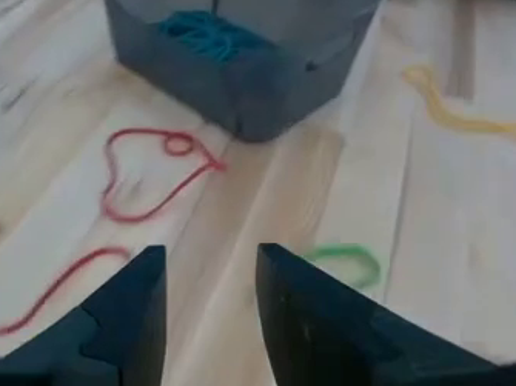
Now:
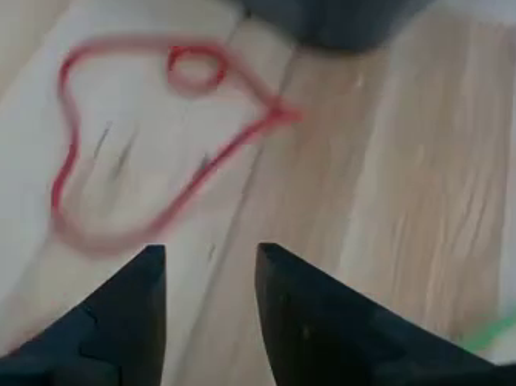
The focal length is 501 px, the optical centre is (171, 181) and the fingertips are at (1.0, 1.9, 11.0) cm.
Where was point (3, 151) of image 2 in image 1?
[77, 176]
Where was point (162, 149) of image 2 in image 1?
[159, 180]
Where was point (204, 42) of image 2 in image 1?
[183, 132]
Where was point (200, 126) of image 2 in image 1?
[179, 169]
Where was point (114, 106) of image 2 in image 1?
[136, 160]
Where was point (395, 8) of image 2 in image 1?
[276, 120]
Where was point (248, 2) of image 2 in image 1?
[207, 115]
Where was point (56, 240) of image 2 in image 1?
[104, 216]
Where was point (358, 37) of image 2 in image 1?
[261, 134]
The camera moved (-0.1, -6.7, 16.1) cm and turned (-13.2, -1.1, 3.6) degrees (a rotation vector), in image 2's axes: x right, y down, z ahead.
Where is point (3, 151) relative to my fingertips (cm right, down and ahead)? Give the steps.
Match in image 1: (77, 176)
Lens distortion: small
With the camera's turn undone = (77, 176) rotated by (13.2, 1.1, -3.6) degrees = (81, 64)
Parallax in y = 64 − 151 = -87 px
Pixels from centre = 64 − 181 = -117 px
Depth = (focal length × move down − pixels from centre × move ahead) ÷ parallax = (501 × (-6.7) − (-117) × 16.1) ÷ (-87) = (-3356.7 − (-1883.7)) ÷ (-87) = -1473 ÷ (-87) = 16.9 cm
Right of the camera = (x − centre x) × depth ÷ focal length = (3 − 171) × 16.9 ÷ 501 = -5.7 cm
Down from the camera = (y − centre y) × depth ÷ focal length = (151 − 181) × 16.9 ÷ 501 = -1.0 cm
From the fingertips = (right, down, depth) − fingertips = (-5.7, -1.0, 16.9) − (1.0, 1.9, 11.0) = (-6.7, -2.9, 5.9) cm
Between the fingers? no
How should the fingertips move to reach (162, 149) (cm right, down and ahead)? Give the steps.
Match in image 1: (159, 180)
Lens distortion: small
With the camera's turn undone = (159, 180) rotated by (13.2, 1.1, -3.6) degrees = (165, 63)
Parallax in y = 63 − 149 = -86 px
Pixels from centre = 63 − 181 = -118 px
Depth = (focal length × move down − pixels from centre × move ahead) ÷ parallax = (501 × (-6.7) − (-118) × 16.1) ÷ (-86) = (-3356.7 − (-1899.8)) ÷ (-86) = -1456.9 ÷ (-86) = 16.9 cm
Right of the camera = (x − centre x) × depth ÷ focal length = (162 − 171) × 16.9 ÷ 501 = -0.3 cm
Down from the camera = (y − centre y) × depth ÷ focal length = (149 − 181) × 16.9 ÷ 501 = -1.1 cm
From the fingertips = (right, down, depth) − fingertips = (-0.3, -1.1, 16.9) − (1.0, 1.9, 11.0) = (-1.3, -3.0, 5.9) cm
Between the fingers? no
